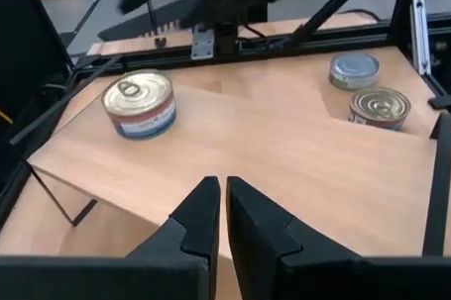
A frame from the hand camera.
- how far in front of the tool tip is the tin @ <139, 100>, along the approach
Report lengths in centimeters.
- About 26 centimeters.
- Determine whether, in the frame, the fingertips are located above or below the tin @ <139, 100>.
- Below.
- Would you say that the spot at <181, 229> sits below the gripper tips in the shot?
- Yes.
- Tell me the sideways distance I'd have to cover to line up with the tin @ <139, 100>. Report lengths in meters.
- 0.07 meters left.
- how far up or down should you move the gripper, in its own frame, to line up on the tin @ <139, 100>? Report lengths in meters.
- 0.03 meters down.
